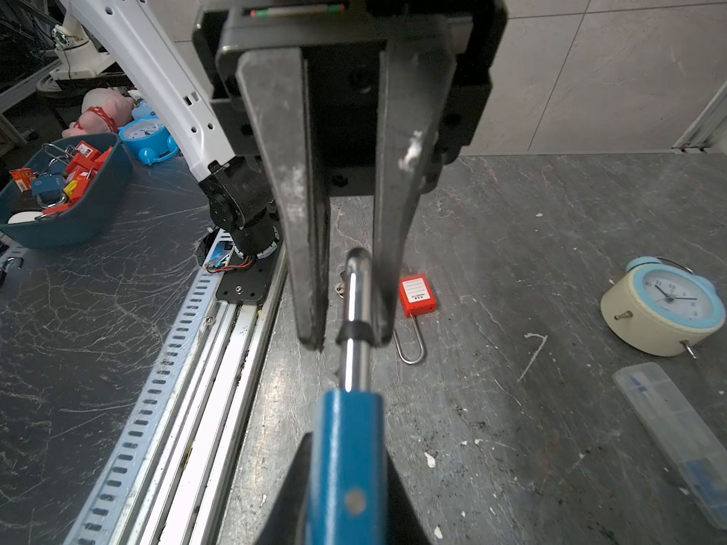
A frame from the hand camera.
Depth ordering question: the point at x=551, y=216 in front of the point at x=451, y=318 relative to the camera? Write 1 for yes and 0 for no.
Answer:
0
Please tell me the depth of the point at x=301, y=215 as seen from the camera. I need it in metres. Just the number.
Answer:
0.086
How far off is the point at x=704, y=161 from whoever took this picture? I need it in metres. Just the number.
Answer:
0.552
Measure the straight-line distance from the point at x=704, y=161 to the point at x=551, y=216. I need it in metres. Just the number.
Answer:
0.294
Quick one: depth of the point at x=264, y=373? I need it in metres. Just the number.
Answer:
0.360
